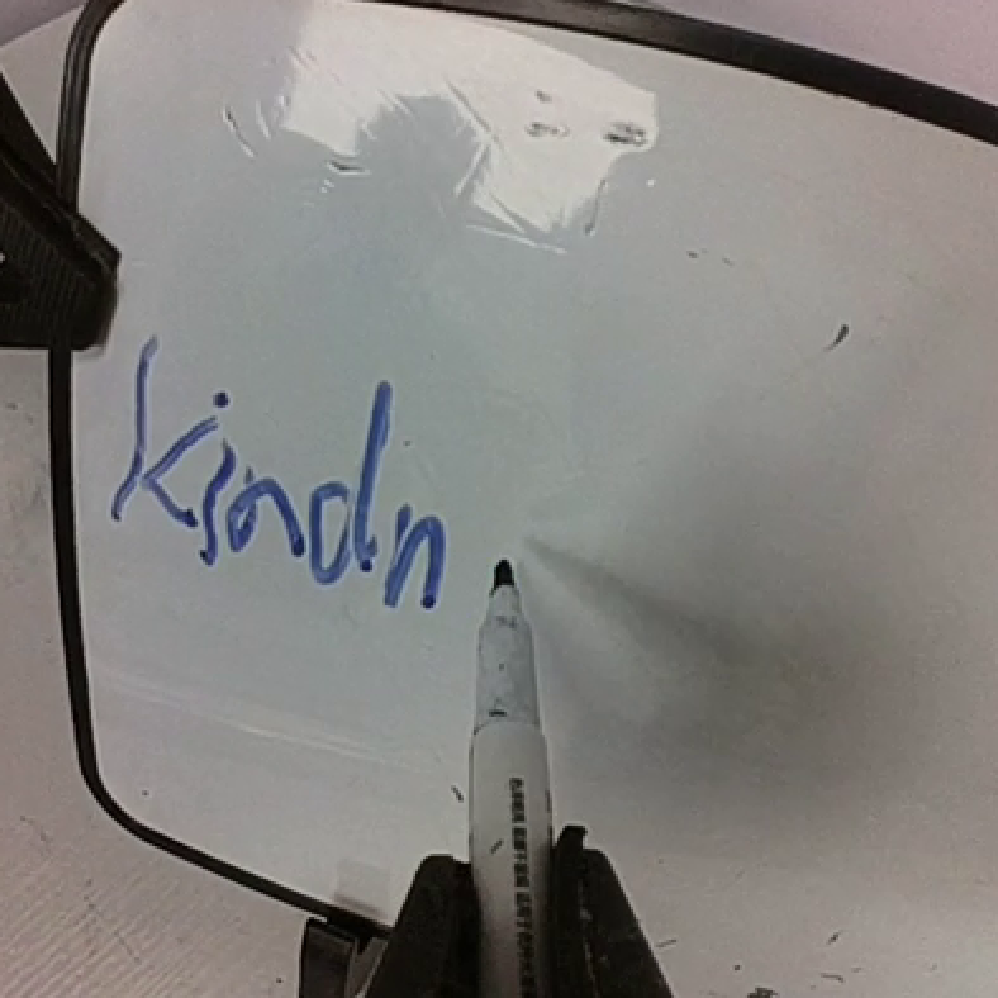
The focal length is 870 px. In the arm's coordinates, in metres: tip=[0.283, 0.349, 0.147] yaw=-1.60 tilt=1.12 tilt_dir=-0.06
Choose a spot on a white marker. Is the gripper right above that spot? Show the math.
White marker: pixel (512, 837)
Where the gripper would land: (526, 894)
Offset right in the image ≈ -0.002 m
Offset up in the image ≈ 0.005 m
Image right, in the arm's axes = (cos(yaw), sin(yaw)) = (cos(-1.60), sin(-1.60)) = (-0.029, -1.000)
Image up, in the arm's axes = (-sin(yaw), cos(yaw)) = (1.000, -0.029)
Move = offset right × image right + offset up × image up = -0.002 × (-0.029, -1.000) + 0.005 × (1.000, -0.029) = (0.005, 0.002) m
Goal = tip + move = (0.283, 0.349) + (0.005, 0.002) = (0.288, 0.351) m
Length of the move = √(0.005² + 0.002²) = 0.005 m
Lined up (within 0.02 m)? 0.005 < 0.02, so yes
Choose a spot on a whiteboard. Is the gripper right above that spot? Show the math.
Whiteboard: pixel (890, 426)
Where the gripper would land: (526, 894)
Offset right in the image ≈ 0.056 m
Offset up in the image ≈ 0.063 m
Image right, in the arm's axes = (cos(yaw), sin(yaw)) = (cos(-1.60), sin(-1.60)) = (-0.029, -1.000)
Image up, in the arm's axes = (-sin(yaw), cos(yaw)) = (1.000, -0.029)
Move = offset right × image right + offset up × image up = 0.056 × (-0.029, -1.000) + 0.063 × (1.000, -0.029) = (0.061, -0.058) m
Goal = tip + move = (0.283, 0.349) + (0.061, -0.058) = (0.344, 0.291) m
Length of the move = √(0.061² + (-0.058)²) = 0.084 m
Lined up (within 0.02 m)? 0.084 ≥ 0.02, so no
